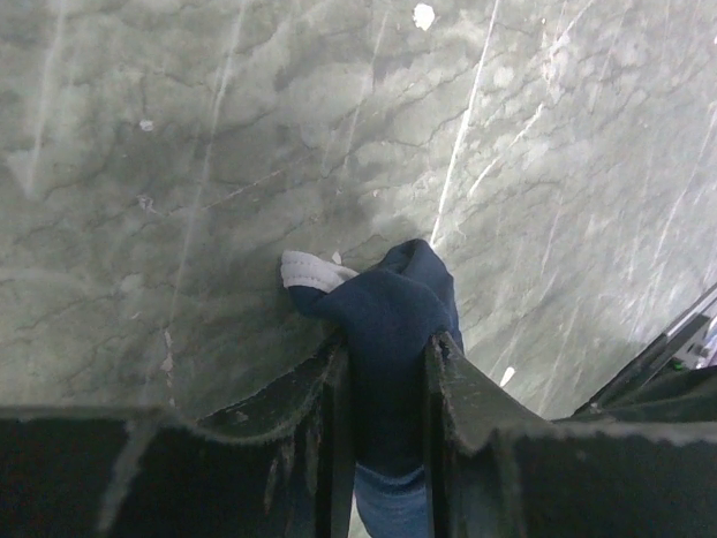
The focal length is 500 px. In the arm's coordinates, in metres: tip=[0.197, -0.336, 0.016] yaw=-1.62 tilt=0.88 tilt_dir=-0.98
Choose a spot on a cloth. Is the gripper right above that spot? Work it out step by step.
Cloth: pixel (390, 304)
Spot straight below the gripper: (372, 312)
Offset right in the picture ≈ -0.012 m, ignoring height (the point only appears right of the landing spot because of the viewpoint)
Offset up in the picture ≈ 0.016 m
Picture right, in the arm's axes = (cos(yaw), sin(yaw)) = (cos(-1.62), sin(-1.62)) = (-0.049, -0.999)
Picture up, in the arm's axes = (-sin(yaw), cos(yaw)) = (0.999, -0.049)
Move = offset right × picture right + offset up × picture up = -0.012 × (-0.049, -0.999) + 0.016 × (0.999, -0.049) = (0.017, 0.011) m
Target = tip + move = (0.197, -0.336) + (0.017, 0.011) = (0.214, -0.325) m
Distance to move = √(0.017² + 0.011²) = 0.02025 m
Lined up (within 0.02 m)? 0.02025 ≥ 0.02, so no
